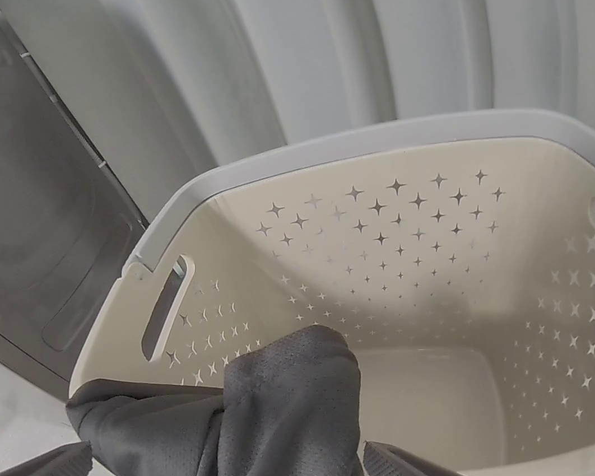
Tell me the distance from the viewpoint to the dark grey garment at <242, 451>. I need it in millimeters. around 86 mm
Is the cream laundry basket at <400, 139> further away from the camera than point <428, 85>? no
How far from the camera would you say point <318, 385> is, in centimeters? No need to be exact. around 10 cm
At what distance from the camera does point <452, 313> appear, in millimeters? around 374 mm
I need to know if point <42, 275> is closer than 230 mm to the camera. no
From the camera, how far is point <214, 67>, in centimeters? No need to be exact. around 43 cm
